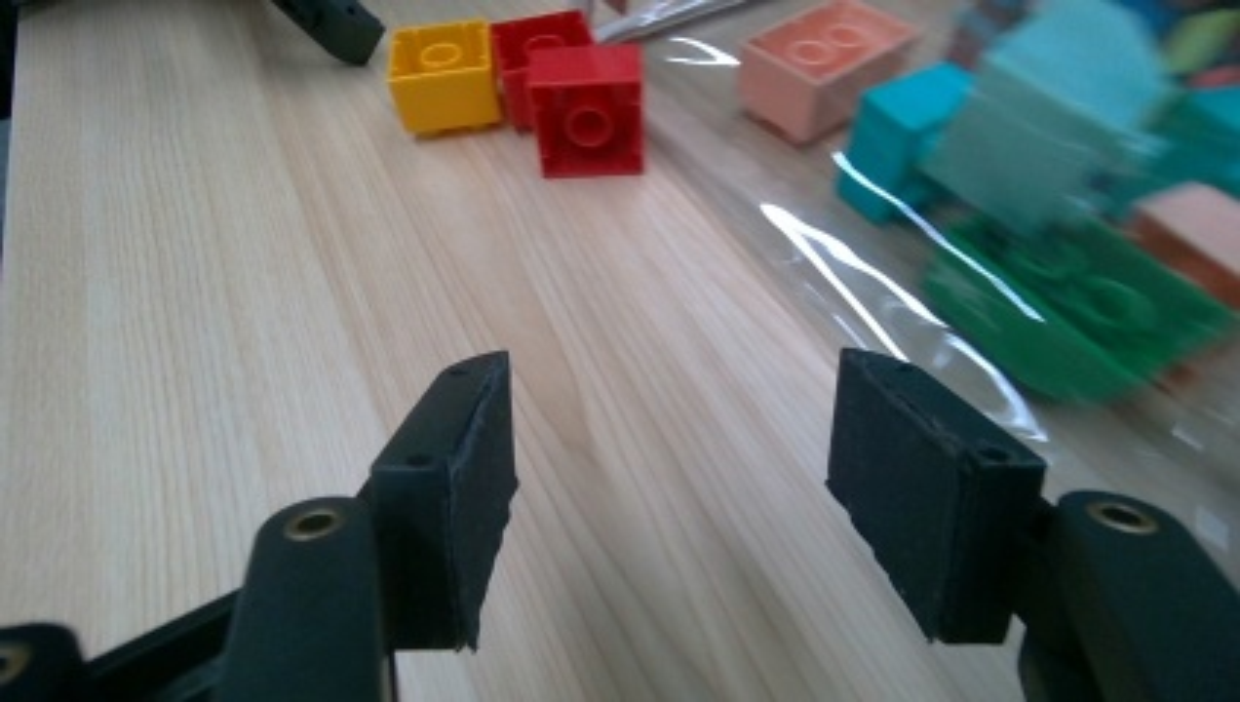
In the robot's view, is the red brick at 586,89 wider than 71 millimetres?
A. Yes
B. No
B
To put the green brick at 1086,311 where the red brick at 586,89 is, should it go right or left in the photo?
A. right
B. left
B
In relation to the salmon brick at 826,65, is the green brick at 1086,311 right or left in the image?
A. right
B. left
A
